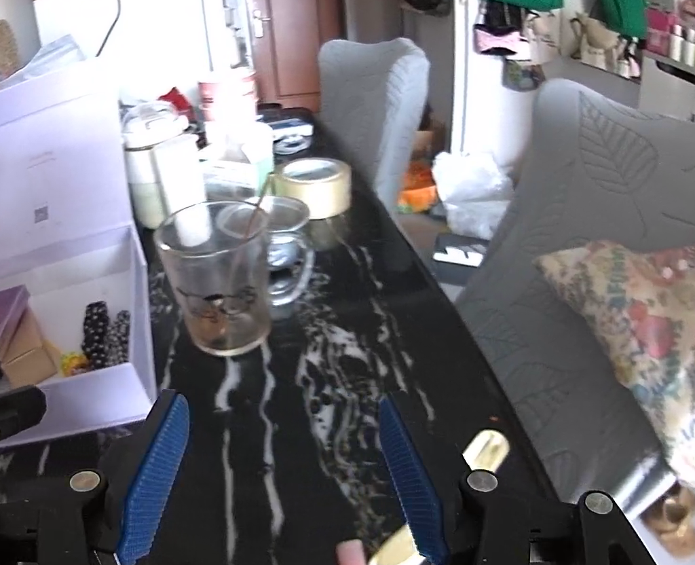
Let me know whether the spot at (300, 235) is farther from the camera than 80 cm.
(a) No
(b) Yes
a
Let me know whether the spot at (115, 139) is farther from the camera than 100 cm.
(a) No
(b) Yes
a
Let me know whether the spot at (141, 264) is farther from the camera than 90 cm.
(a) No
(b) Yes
a
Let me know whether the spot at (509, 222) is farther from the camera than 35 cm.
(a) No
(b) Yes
b
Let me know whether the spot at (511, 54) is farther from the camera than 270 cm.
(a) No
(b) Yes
a
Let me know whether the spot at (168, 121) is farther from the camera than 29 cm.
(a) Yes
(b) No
a
